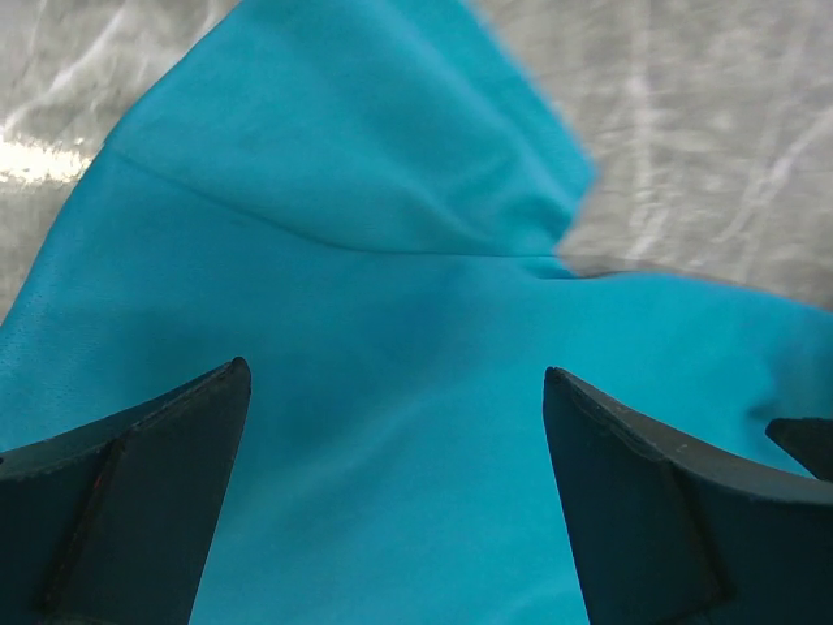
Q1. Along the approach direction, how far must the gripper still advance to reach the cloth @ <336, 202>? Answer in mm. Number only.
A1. 61

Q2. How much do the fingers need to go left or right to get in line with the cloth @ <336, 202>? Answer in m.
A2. 0.022 left

